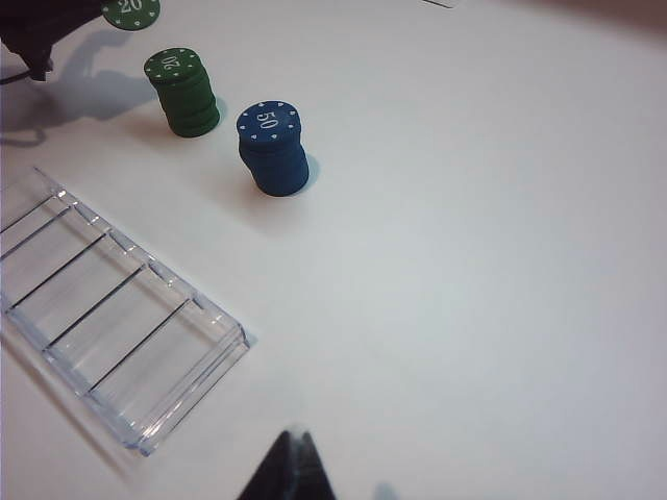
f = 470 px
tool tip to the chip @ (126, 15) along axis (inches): 11.4
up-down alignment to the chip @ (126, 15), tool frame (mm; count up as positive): 48
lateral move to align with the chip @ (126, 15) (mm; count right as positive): -140
